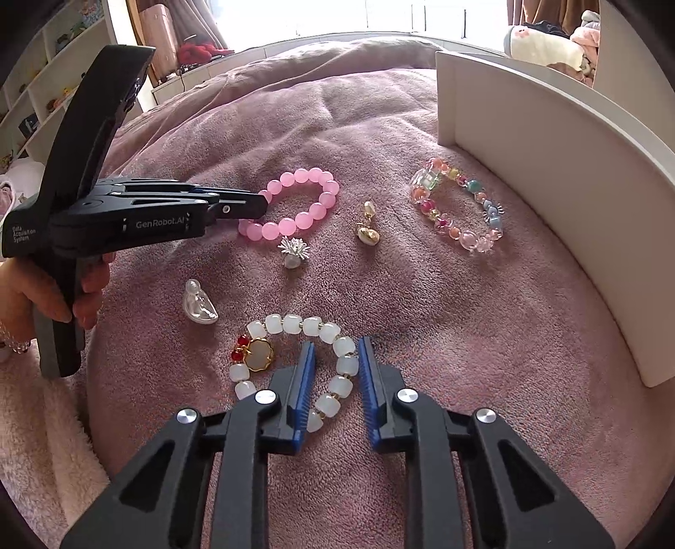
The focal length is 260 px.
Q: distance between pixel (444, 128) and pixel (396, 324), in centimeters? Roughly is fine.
20 cm
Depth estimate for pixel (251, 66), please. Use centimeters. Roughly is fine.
35 cm
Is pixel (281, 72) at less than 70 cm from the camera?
Yes
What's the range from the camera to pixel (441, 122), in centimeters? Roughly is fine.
20 cm
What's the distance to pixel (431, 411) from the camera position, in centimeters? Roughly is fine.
6 cm
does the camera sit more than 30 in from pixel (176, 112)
No
